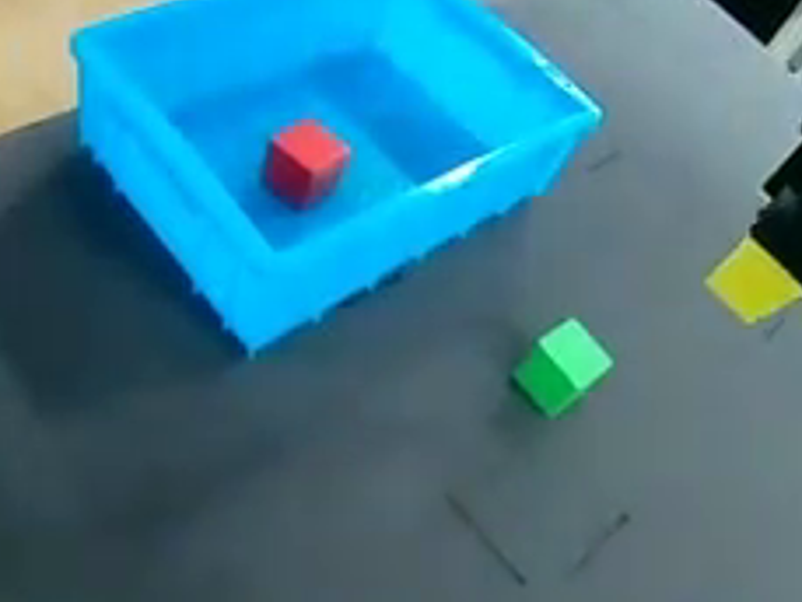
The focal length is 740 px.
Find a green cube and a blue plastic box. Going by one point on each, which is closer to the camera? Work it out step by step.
Green cube: pixel (565, 369), depth ~ 32.9 cm
Blue plastic box: pixel (162, 187), depth ~ 29.7 cm
Compare the depths: 29.7 < 32.9
Closer to the camera: blue plastic box
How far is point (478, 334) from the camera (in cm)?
36.1
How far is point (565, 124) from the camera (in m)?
0.351
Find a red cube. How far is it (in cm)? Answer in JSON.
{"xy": [302, 155], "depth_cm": 34.0}
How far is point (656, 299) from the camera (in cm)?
41.6
